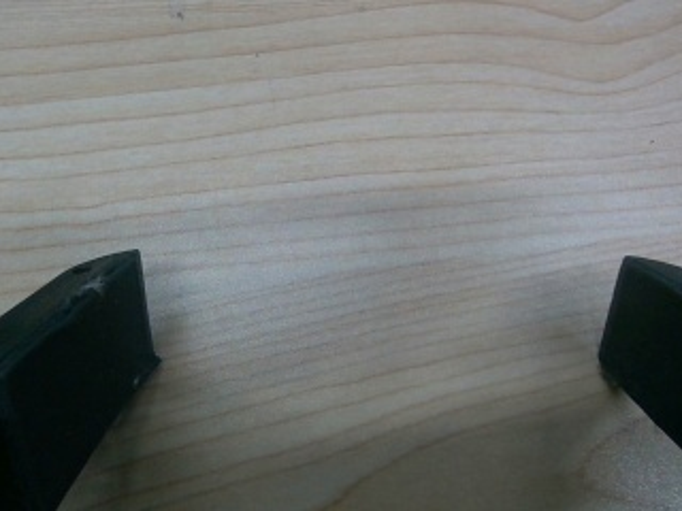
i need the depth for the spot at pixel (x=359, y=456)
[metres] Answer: 0.098
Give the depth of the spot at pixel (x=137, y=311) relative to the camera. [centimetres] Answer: 8.1
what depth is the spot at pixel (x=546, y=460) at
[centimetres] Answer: 10.1
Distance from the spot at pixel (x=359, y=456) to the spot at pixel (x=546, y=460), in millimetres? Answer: 41
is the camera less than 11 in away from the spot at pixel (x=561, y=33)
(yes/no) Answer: Yes
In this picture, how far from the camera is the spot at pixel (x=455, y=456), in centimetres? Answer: 10.0
